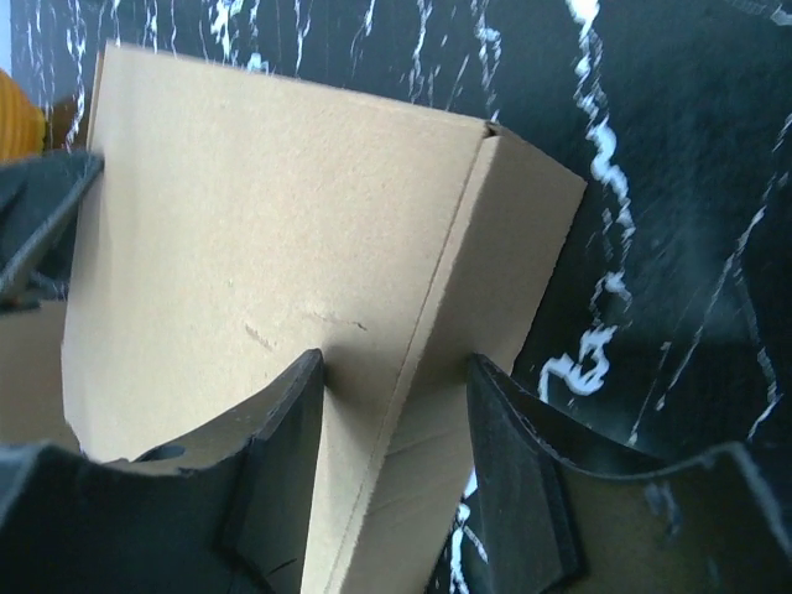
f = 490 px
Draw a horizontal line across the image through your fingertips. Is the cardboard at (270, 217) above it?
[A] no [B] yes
[B] yes
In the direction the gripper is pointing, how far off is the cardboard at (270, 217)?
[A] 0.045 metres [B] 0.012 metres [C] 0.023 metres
[A] 0.045 metres
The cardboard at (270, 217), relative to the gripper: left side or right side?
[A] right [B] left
[B] left
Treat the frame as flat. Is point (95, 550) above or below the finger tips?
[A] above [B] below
[B] below
